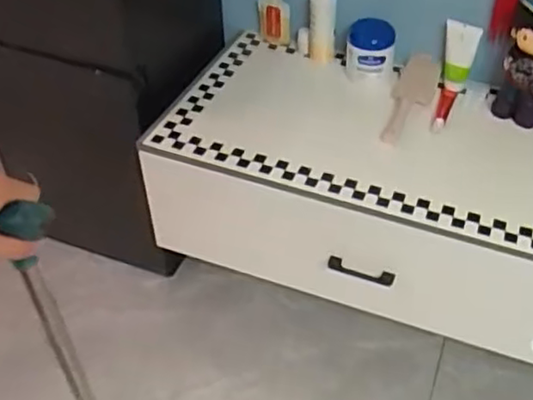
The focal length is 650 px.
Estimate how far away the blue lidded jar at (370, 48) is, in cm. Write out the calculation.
Edge pixels: (371, 17), (371, 79)
Actual size ≈ 11.8 cm
Size in pixels = 79 - 17 = 62 px
Depth = focal length · actual size / size in pixels = 650 · 11.8 / 62 = 123.7 cm
